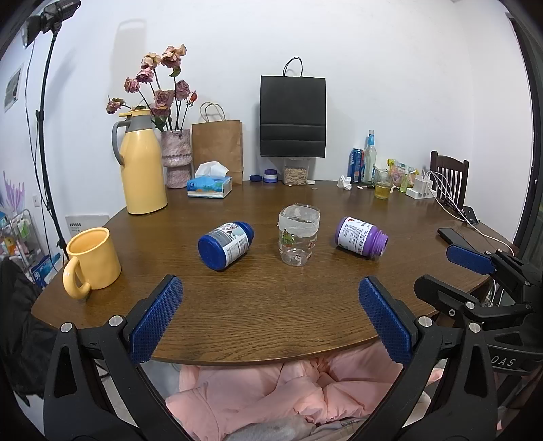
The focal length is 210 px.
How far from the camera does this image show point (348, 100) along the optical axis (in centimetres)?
80.9

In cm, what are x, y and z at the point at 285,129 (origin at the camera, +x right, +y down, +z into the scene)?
(5.4, -32.3, 73.0)

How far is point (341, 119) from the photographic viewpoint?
84.4 cm

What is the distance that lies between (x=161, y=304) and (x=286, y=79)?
0.81 m

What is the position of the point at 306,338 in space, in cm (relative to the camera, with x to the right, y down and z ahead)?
(4.3, 14.7, 21.9)

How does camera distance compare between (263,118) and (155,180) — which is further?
(263,118)

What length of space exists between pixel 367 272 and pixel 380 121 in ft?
2.82

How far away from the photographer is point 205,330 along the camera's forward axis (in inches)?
8.80

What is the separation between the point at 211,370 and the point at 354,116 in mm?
1042

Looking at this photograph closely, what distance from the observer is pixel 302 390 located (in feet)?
0.69

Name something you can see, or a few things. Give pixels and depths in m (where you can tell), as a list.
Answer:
- blue bottle [226,245]: 0.318 m
- cup [299,234]: 0.325 m
- counter [272,315]: 0.253 m
- yellow mug [92,259]
- purple bottle [360,233]: 0.360 m

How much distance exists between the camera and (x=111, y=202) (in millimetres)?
870

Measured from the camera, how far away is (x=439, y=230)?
45.1 cm

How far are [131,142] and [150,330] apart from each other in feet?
1.89

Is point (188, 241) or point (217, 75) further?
point (217, 75)

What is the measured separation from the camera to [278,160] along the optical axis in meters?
0.90

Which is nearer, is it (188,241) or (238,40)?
(188,241)

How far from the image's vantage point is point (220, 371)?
0.807 feet
